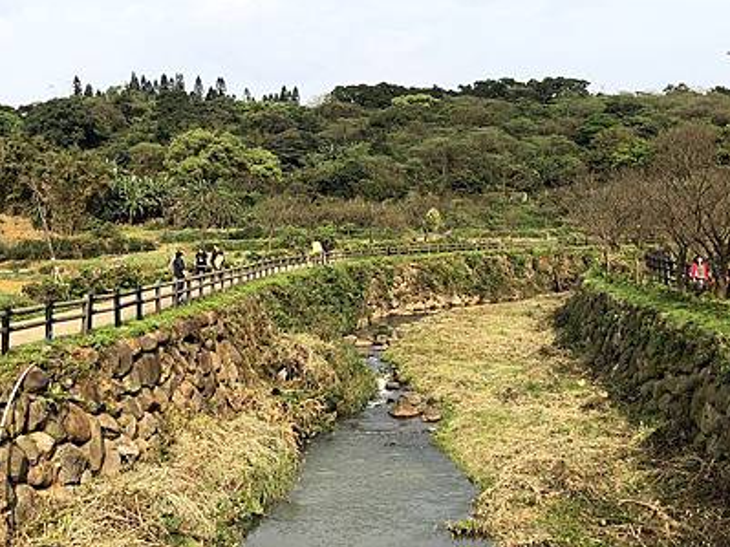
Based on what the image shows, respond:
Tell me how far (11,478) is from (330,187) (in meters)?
56.4

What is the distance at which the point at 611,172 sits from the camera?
205 feet

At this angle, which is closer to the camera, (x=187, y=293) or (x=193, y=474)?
(x=193, y=474)

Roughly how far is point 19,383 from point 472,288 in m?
33.1

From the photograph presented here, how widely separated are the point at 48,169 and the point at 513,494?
41.3 meters

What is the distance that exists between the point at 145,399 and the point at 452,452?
535 centimetres

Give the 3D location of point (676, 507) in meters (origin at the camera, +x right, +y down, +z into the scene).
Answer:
(3.88, 2.92, 11.79)

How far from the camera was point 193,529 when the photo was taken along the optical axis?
11760 mm

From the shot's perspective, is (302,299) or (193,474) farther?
(302,299)

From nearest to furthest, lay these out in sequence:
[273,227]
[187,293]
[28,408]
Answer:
[28,408], [187,293], [273,227]

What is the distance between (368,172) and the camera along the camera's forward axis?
223ft

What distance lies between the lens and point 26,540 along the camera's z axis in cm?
1029

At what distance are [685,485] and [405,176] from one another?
58.8 m

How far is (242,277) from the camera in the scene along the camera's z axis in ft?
89.3

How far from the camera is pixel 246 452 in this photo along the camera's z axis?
14969 millimetres

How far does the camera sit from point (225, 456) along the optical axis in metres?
14.7

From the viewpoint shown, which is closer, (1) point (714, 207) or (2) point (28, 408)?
(2) point (28, 408)

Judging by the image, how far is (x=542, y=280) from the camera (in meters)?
45.7

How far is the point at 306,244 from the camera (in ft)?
151

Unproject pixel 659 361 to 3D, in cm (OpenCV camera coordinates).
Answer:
(558, 166, 1788)

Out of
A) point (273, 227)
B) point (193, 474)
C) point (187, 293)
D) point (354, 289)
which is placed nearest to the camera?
point (193, 474)

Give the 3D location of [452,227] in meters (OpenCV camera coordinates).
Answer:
(5.27, -2.74, 56.70)

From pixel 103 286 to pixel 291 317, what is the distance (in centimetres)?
537
